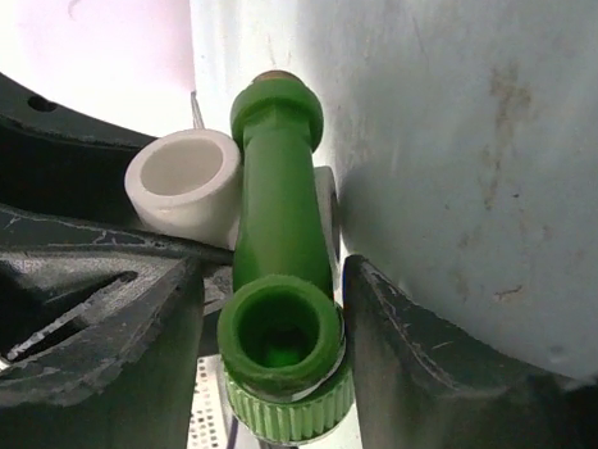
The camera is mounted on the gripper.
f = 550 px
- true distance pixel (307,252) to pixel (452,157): 3.6 cm
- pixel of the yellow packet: yellow packet not found
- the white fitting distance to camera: 16.0 cm
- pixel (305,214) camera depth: 13.0 cm
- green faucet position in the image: (279,200)
